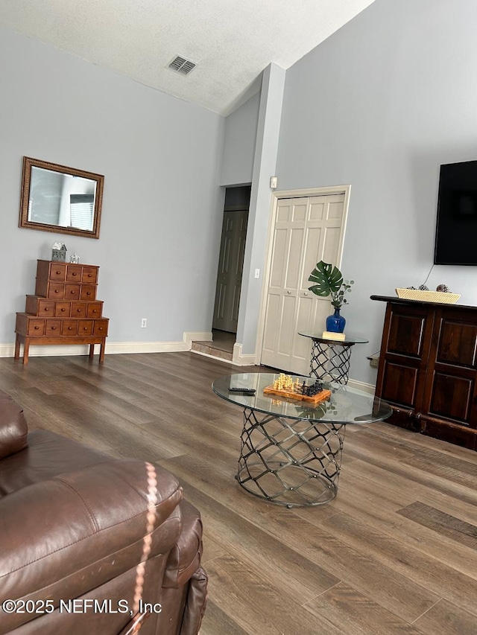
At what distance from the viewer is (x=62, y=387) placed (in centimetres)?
435

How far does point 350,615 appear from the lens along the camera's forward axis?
168 centimetres

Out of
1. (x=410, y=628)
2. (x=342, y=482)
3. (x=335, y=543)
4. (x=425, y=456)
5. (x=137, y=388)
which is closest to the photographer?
(x=410, y=628)

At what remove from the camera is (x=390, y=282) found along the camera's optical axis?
504 cm

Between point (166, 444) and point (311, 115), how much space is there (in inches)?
172

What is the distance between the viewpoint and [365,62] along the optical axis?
5328 millimetres

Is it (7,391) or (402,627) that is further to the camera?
(7,391)

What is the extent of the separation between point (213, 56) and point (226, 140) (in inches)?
54.1

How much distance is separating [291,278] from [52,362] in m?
2.93

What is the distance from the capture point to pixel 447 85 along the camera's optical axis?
15.2 feet

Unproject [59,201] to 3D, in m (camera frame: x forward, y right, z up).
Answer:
(5.55, -2.00, 1.29)

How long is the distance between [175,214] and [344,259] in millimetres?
2454

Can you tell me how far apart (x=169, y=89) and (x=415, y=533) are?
584 cm

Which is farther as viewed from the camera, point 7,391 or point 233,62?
point 233,62

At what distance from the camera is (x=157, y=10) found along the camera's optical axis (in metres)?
5.05

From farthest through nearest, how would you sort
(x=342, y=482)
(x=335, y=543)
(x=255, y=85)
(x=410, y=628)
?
(x=255, y=85) → (x=342, y=482) → (x=335, y=543) → (x=410, y=628)

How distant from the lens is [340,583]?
1.86 meters

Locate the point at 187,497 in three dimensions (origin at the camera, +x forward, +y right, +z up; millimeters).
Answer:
(2461, -252, -890)

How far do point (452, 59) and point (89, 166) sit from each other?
3.94 m

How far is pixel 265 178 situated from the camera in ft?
20.5

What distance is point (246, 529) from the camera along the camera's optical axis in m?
2.20

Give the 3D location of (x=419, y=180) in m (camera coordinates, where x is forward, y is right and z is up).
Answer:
(4.83, 1.75, 1.33)

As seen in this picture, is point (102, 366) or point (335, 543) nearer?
point (335, 543)
